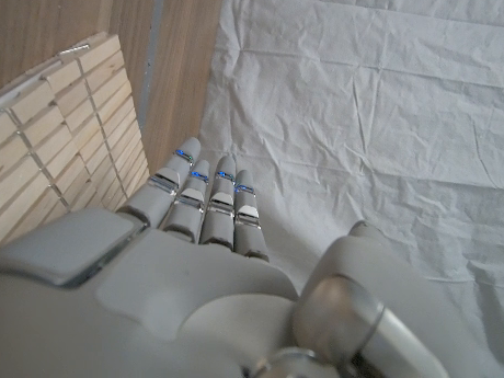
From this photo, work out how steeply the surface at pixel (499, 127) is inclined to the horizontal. approx. 89°
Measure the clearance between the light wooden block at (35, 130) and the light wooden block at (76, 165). approx. 25 mm
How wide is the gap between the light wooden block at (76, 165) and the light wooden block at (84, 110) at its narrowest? approx. 17 mm
